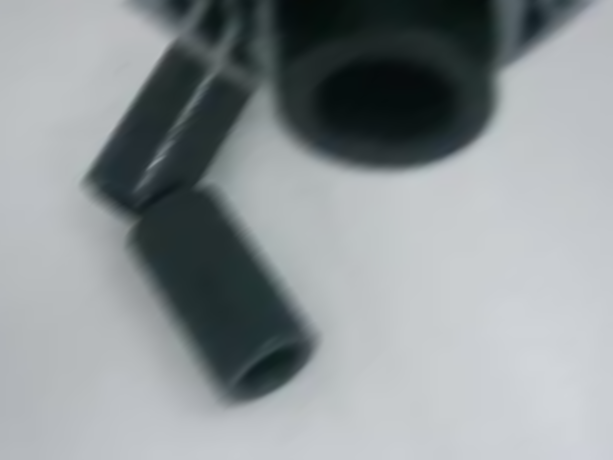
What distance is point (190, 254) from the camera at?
Roughly 19.7 cm.
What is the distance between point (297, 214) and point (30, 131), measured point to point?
Roughly 9.3 cm.
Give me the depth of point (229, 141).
Roughly 22.2 cm.
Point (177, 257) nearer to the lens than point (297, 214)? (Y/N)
Y.
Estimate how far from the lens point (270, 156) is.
Roughly 22.4 cm.
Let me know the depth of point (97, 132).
Roughly 22.3 cm.
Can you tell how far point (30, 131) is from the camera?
Roughly 22.4 cm.
